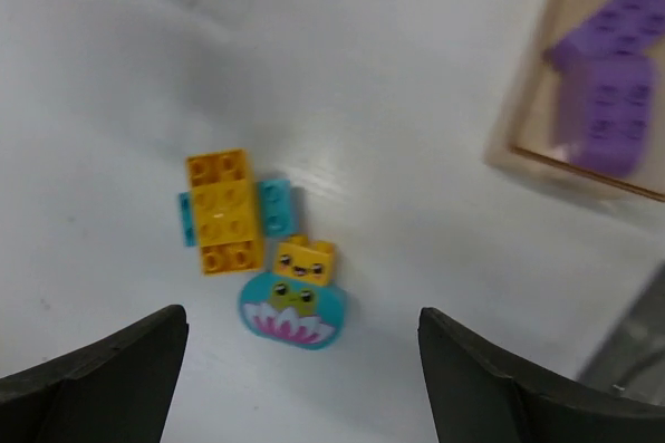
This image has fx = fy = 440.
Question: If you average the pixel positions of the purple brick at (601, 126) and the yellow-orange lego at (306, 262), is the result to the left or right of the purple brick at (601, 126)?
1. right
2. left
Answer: 2

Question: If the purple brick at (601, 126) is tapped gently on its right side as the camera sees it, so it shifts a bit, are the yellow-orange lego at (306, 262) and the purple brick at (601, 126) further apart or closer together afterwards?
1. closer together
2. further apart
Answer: 1

